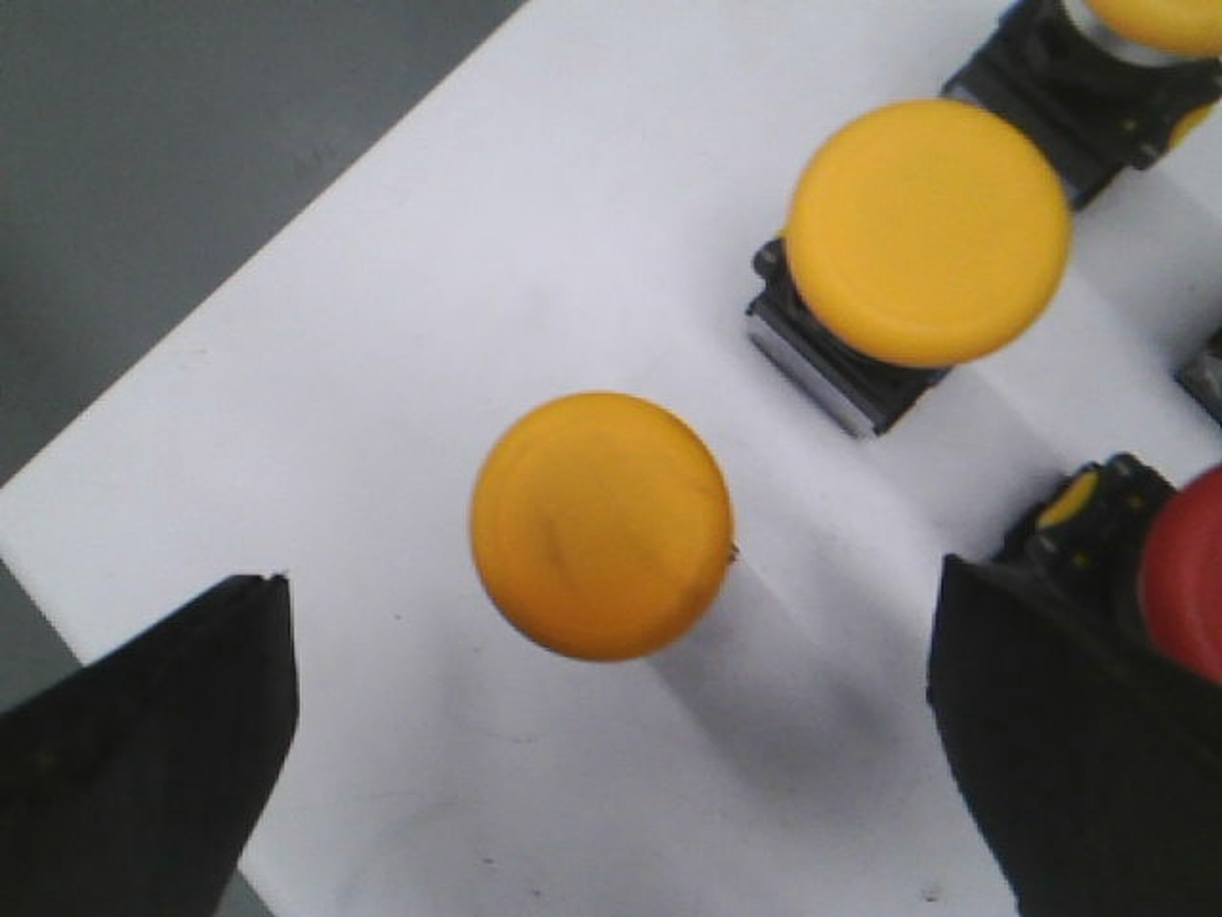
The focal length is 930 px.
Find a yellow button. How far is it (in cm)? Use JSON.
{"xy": [600, 507], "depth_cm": 13.3}
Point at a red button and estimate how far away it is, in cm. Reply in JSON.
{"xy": [1180, 562], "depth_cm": 12.2}
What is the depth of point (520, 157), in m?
0.22
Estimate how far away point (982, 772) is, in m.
0.10
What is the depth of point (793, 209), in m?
0.14
